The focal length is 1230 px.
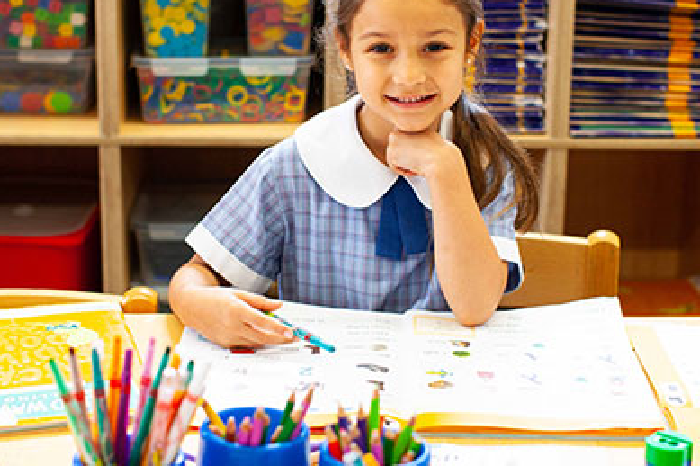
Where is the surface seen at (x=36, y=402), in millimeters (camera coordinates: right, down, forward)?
(-286, 155, 1131)

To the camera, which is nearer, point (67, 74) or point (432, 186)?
point (432, 186)

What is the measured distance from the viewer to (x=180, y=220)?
7.62ft

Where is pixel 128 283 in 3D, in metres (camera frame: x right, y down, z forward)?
(-0.41, 0.09, 2.30)

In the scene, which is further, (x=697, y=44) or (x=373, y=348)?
(x=697, y=44)

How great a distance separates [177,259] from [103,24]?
0.48 metres

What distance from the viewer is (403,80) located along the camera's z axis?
4.29 feet

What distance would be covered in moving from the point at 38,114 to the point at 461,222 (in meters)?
1.18

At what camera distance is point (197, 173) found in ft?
8.56

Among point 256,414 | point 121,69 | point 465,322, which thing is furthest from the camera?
point 121,69

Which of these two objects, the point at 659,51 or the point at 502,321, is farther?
the point at 659,51

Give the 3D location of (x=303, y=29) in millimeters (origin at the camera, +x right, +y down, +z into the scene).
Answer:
(-85, -369, 2235)

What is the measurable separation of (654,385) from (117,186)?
1.26 m

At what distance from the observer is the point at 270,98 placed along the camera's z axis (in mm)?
2257

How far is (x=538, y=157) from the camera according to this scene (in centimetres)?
228

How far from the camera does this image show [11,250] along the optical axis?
2301 mm

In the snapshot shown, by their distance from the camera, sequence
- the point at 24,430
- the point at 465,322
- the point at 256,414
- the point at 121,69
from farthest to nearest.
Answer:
1. the point at 121,69
2. the point at 465,322
3. the point at 24,430
4. the point at 256,414

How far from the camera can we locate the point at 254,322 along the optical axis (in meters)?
1.23

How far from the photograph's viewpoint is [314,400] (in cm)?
112

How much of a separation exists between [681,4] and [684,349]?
1.11 m

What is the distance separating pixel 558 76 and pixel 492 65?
12 cm

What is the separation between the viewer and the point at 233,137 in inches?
85.5

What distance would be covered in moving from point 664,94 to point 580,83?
0.16 m
